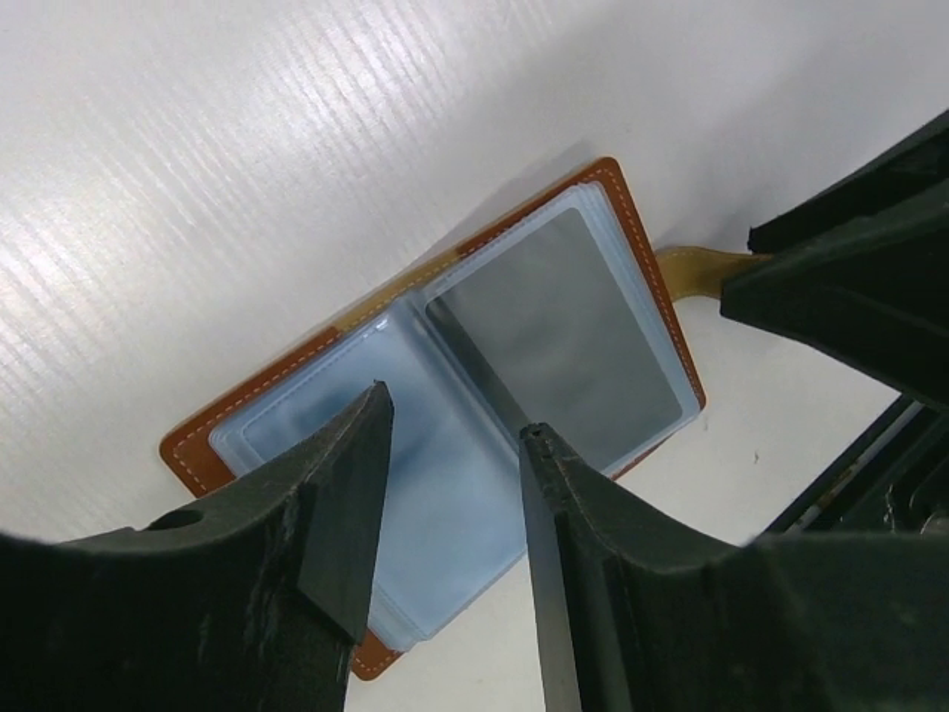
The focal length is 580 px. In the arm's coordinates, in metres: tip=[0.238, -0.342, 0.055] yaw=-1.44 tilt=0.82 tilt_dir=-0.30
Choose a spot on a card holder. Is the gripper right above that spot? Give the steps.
Card holder: pixel (541, 319)
Going straight down, the gripper lands at: (423, 416)
Gap right in the image: about 0.036 m
Gap up in the image: about 0.028 m
Image right, in the arm's axes = (cos(yaw), sin(yaw)) = (cos(-1.44), sin(-1.44)) = (0.130, -0.991)
Image up, in the arm's axes = (-sin(yaw), cos(yaw)) = (0.991, 0.130)
Move = gap right * image right + gap up * image up = 0.036 * (0.130, -0.991) + 0.028 * (0.991, 0.130) = (0.032, -0.032) m
Target = tip + move = (0.238, -0.342) + (0.032, -0.032) = (0.270, -0.374) m
Length of the move = sqrt(0.032^2 + (-0.032)^2) = 0.045 m
Lined up (within 0.02 m)? 0.045 >= 0.02, so no
